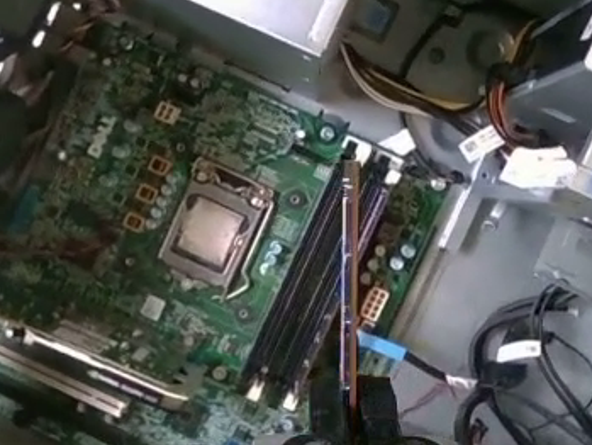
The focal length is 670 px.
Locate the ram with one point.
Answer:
[350,294]

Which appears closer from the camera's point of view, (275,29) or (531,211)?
(275,29)

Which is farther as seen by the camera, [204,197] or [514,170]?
[204,197]

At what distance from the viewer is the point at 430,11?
0.399m

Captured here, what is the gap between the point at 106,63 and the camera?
1.268 ft

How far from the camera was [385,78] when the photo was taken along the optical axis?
0.389m

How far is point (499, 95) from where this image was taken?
13.88 inches

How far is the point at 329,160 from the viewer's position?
0.398 metres

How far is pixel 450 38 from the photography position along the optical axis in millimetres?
401

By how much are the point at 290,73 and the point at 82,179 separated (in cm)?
15.1

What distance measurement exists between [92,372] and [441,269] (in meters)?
0.213

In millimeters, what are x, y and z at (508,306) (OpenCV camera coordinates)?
(130, 51, 411)

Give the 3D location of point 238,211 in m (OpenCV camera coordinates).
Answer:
(-0.034, -0.007, 0.396)

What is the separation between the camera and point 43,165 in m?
0.401

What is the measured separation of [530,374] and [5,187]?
31.7 cm

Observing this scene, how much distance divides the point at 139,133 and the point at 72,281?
0.099m

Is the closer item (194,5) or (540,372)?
(194,5)

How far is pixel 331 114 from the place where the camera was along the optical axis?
1.328 feet
